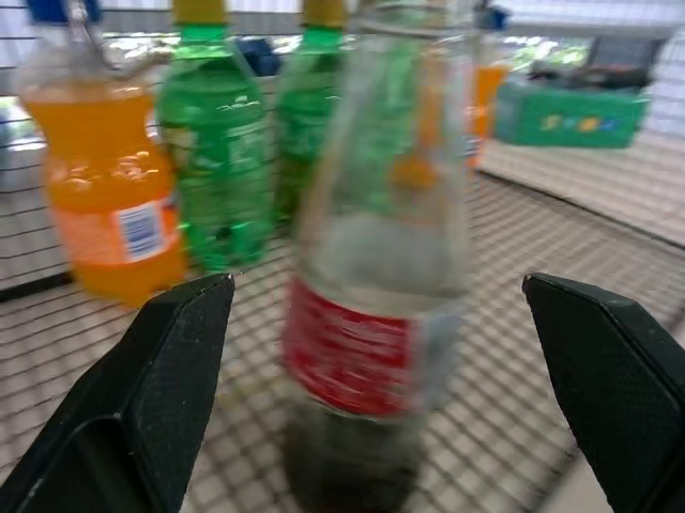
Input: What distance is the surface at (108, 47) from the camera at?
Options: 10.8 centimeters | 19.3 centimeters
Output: 19.3 centimeters
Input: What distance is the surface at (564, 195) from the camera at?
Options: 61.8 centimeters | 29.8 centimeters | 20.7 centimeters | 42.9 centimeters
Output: 42.9 centimeters
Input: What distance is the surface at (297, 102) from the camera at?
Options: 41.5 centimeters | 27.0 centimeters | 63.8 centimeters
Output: 27.0 centimeters
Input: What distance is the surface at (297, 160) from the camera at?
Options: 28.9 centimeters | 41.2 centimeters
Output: 28.9 centimeters
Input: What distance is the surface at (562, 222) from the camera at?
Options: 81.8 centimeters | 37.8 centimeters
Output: 37.8 centimeters
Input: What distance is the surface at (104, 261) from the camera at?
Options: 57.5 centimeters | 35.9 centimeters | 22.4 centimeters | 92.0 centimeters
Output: 22.4 centimeters
